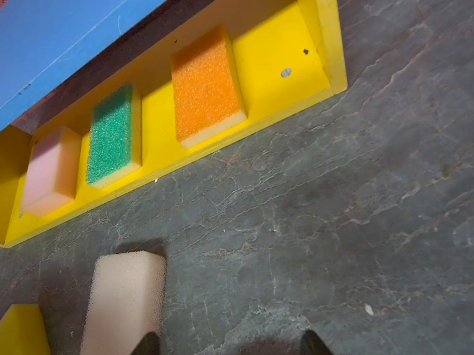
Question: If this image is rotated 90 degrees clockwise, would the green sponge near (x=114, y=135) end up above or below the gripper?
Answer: above

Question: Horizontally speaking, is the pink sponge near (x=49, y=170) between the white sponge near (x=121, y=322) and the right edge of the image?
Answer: no

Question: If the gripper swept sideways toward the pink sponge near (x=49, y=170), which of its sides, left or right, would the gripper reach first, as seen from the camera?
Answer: right

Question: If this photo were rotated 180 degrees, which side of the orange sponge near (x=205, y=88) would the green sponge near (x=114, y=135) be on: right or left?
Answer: right

